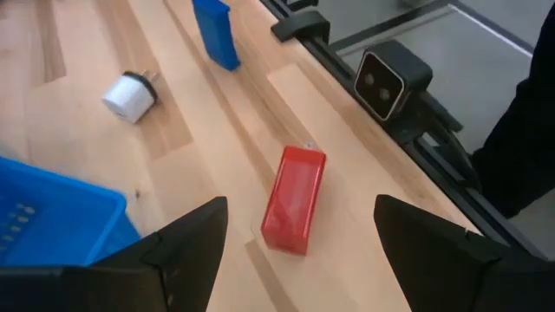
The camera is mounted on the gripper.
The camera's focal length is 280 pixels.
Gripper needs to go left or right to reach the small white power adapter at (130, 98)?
left
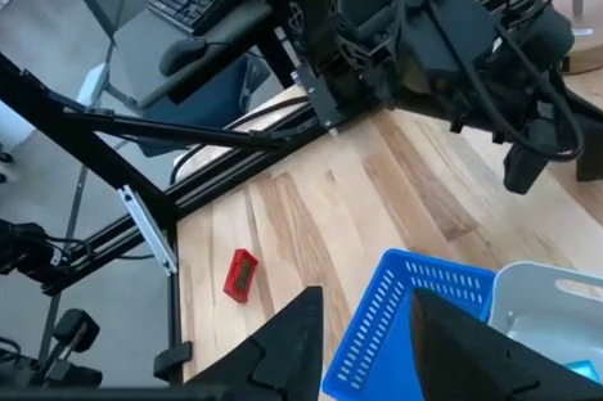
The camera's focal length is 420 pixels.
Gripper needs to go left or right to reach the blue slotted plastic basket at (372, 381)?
right
